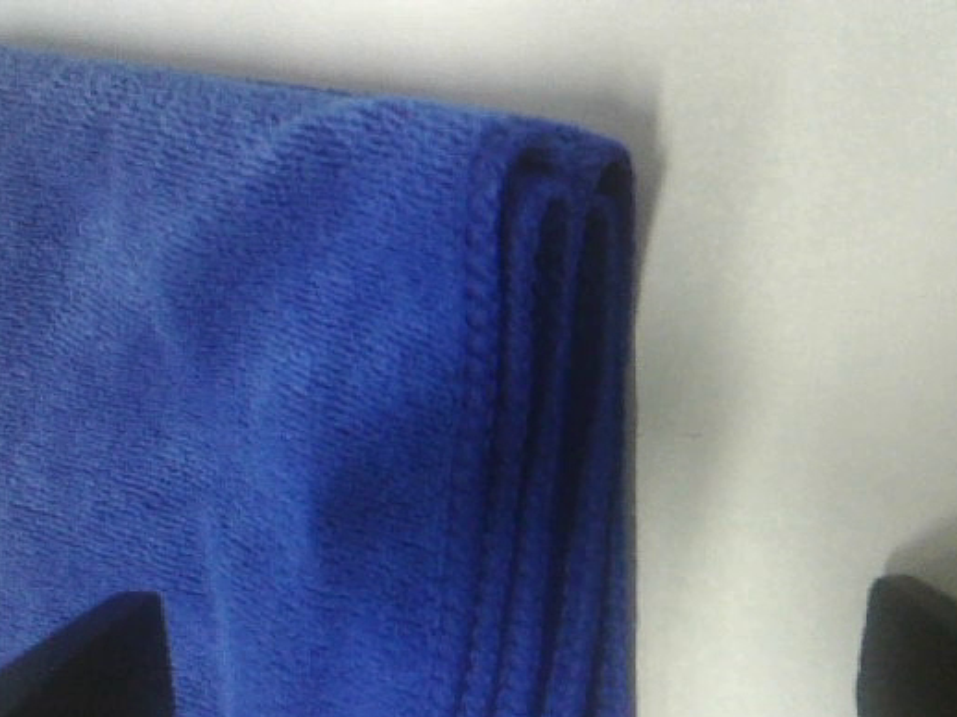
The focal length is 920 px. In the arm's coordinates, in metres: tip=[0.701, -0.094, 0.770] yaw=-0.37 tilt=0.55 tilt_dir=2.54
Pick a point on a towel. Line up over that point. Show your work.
Towel: pixel (255, 444)
Going straight down, the gripper lands at: (577, 596)
Error right in the image ≈ -0.053 m
Error up in the image ≈ 0.018 m
Image right, in the arm's axes = (cos(yaw), sin(yaw)) = (cos(-0.37), sin(-0.37)) = (0.932, -0.362)
Image up, in the arm's axes = (-sin(yaw), cos(yaw)) = (0.362, 0.932)
Move = error right * image right + error up * image up = -0.053 * (0.932, -0.362) + 0.018 * (0.362, 0.932) = (-0.043, 0.036) m
Target = tip + move = (0.701, -0.094) + (-0.043, 0.036) = (0.658, -0.058) m
Distance to move = sqrt((-0.043)^2 + 0.036^2) = 0.056 m
Lined up before moving (within 0.02 m)? 0.056 >= 0.02, so no
